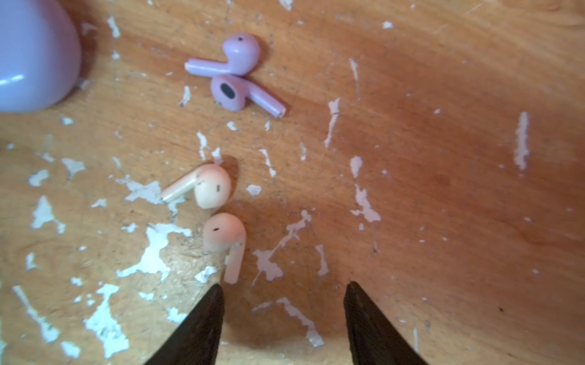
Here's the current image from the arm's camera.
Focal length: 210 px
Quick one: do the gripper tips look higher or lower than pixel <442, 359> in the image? higher
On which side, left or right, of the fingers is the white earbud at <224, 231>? left
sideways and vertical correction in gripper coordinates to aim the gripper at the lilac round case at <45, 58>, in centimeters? 8.7 centimeters left / 9.0 centimeters up
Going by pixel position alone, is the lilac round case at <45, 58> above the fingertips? yes
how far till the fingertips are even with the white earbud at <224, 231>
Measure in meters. roughly 0.012 meters
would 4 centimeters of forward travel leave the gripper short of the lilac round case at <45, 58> no
